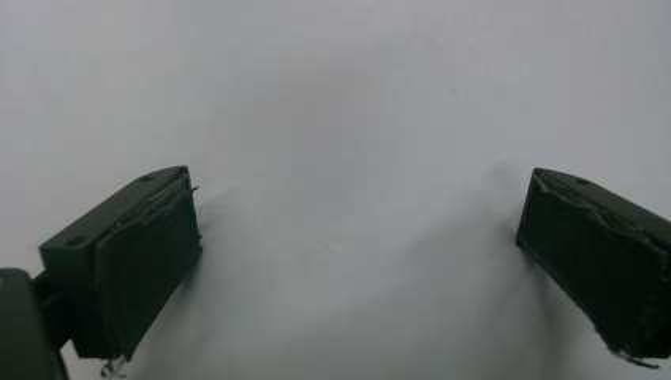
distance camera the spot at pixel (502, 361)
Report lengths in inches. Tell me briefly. Roughly 3.5 in.
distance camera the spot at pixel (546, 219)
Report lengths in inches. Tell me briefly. Roughly 3.1 in.
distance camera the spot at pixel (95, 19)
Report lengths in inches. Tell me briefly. Roughly 5.2 in.
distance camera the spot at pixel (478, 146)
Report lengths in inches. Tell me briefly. Roughly 4.4 in.
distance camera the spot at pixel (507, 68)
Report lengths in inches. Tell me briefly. Roughly 5.1 in.
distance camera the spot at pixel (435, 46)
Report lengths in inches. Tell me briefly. Roughly 5.2 in.
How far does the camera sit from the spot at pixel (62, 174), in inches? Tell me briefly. About 4.2 in from the camera.
